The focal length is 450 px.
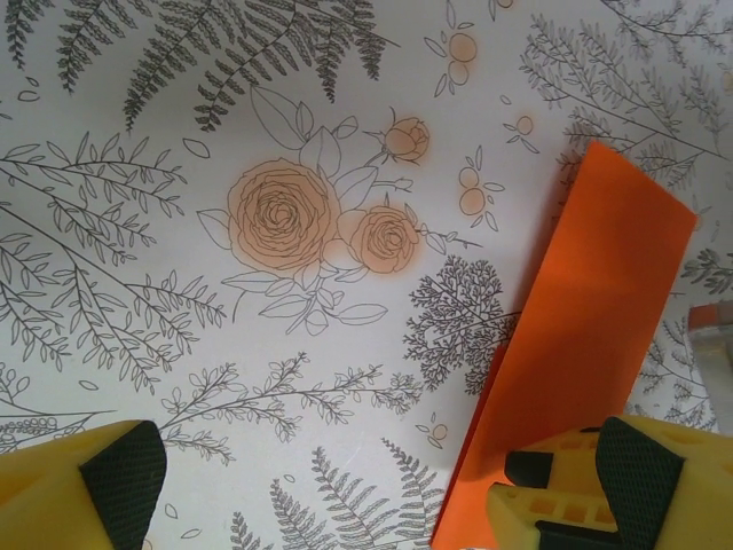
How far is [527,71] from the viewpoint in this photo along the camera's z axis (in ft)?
0.627

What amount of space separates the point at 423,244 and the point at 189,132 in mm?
95

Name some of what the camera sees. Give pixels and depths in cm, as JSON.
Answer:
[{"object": "paper", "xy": [596, 311], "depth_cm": 21.9}]

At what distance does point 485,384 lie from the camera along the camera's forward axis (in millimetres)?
205

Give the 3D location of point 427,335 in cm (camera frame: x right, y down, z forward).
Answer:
(2.4, 2.5, 18.9)

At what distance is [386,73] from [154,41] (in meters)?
0.079

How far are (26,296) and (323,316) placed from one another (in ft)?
0.308

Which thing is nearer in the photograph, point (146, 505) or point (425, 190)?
point (146, 505)

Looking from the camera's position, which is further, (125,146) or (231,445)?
(231,445)

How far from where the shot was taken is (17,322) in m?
0.133

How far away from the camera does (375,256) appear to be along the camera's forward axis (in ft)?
0.575

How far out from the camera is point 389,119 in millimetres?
170

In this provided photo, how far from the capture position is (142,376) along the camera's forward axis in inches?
5.85

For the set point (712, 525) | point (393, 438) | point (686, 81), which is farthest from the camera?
point (686, 81)

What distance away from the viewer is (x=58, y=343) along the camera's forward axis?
0.453 ft

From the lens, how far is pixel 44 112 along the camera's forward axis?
0.129m

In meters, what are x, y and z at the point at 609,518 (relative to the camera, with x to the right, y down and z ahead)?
(0.082, 0.083, 0.151)

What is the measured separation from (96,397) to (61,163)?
0.074m
